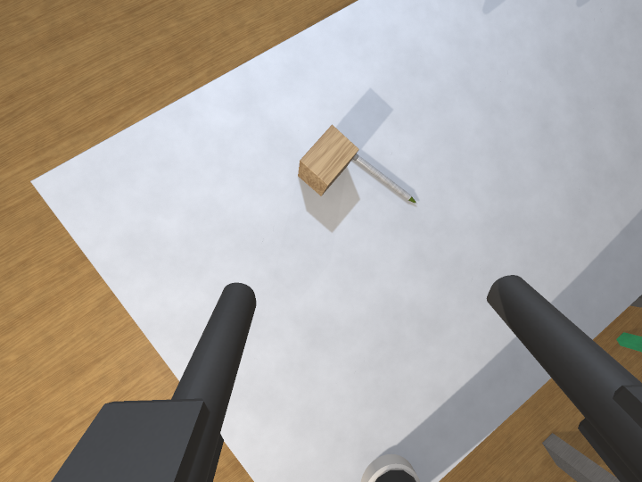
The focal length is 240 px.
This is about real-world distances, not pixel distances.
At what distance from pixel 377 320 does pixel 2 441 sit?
169.1 centimetres

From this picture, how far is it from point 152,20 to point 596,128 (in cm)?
167.8

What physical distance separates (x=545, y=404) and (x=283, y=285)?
6.014ft

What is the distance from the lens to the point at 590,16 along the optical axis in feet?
1.472

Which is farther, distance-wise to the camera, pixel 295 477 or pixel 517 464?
pixel 517 464

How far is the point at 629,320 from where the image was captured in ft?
4.680

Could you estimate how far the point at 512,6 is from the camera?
1.399 feet

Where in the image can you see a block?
(326,160)

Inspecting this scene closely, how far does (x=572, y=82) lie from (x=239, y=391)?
2.536 feet

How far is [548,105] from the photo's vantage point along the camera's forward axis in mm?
430

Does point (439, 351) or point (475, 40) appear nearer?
point (439, 351)

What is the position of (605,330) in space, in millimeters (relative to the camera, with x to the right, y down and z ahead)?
(1665, 524, 1403)

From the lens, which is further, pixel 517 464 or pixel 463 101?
pixel 517 464

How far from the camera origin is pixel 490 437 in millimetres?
1285

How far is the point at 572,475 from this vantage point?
1.240 metres

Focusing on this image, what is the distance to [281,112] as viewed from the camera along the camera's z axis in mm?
366

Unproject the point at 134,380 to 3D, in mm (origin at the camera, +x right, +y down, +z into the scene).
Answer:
(-829, 620, 1066)

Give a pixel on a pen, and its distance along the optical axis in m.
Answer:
[383, 178], 0.374 m

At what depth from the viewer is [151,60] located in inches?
43.98
